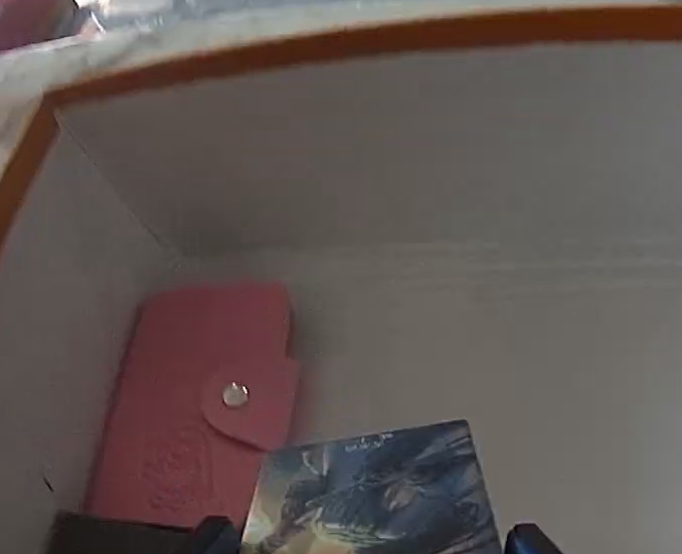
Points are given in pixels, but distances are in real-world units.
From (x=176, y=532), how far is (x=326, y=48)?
168mm

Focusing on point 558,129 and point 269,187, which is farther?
point 269,187

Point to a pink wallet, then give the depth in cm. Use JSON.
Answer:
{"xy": [195, 405], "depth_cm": 28.3}

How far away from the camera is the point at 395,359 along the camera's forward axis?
28.9cm

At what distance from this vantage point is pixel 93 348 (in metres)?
0.296

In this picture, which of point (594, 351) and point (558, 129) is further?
point (594, 351)

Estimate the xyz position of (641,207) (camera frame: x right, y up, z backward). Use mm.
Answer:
(111, 28, -265)

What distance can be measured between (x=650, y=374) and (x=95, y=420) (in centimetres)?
21.6

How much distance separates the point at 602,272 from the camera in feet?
0.925

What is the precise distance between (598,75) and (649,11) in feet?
0.092

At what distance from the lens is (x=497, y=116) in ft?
0.793

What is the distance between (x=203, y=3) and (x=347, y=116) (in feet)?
3.911

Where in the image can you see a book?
(375, 536)

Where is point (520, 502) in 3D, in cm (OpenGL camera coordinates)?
(6.1, -7.6, -24.4)

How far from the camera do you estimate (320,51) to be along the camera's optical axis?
0.233 metres

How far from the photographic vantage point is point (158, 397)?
0.958ft

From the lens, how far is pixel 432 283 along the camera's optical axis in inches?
11.92

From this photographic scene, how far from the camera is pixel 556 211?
27.6 centimetres

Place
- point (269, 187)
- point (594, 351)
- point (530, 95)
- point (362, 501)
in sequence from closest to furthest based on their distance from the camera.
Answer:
point (362, 501) < point (530, 95) < point (594, 351) < point (269, 187)
